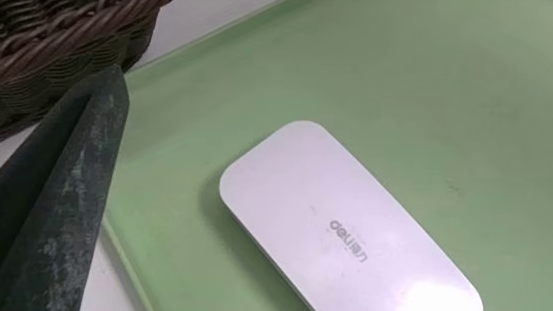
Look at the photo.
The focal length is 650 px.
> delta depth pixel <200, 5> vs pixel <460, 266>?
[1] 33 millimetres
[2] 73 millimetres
[2] 73 millimetres
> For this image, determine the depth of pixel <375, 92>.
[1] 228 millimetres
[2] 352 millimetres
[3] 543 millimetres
[2] 352 millimetres
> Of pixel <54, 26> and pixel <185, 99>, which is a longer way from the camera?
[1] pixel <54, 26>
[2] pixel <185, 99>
[2] pixel <185, 99>
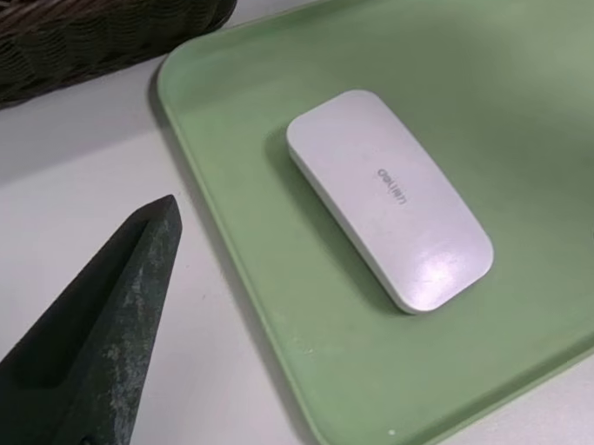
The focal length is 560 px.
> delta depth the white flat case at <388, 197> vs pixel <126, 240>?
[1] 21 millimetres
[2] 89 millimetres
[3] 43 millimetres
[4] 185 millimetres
[4] 185 millimetres
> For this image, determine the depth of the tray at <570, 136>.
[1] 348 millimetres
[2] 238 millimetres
[1] 348 millimetres
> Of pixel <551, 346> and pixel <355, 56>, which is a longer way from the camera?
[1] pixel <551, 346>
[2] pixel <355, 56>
[2] pixel <355, 56>
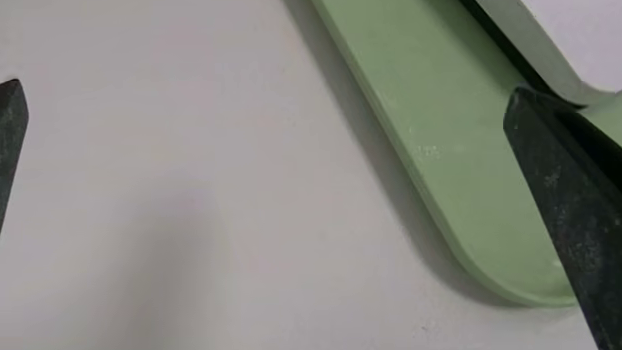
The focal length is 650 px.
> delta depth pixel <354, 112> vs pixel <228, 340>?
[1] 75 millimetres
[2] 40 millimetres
[2] 40 millimetres
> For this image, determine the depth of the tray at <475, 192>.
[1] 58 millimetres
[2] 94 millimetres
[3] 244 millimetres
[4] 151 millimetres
[3] 244 millimetres
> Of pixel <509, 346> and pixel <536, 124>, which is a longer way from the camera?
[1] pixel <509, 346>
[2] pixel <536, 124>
[1] pixel <509, 346>
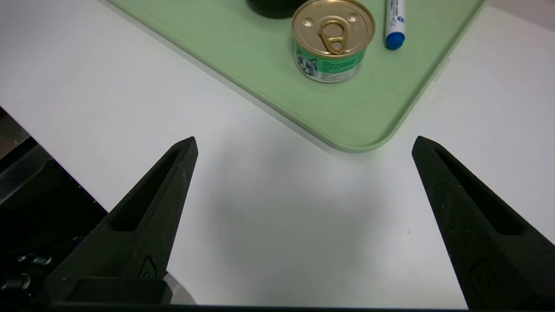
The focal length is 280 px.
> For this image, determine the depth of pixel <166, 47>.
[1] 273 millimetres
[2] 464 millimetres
[1] 273 millimetres
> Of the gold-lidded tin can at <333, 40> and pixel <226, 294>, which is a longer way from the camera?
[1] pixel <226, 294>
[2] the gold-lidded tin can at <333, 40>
[2] the gold-lidded tin can at <333, 40>
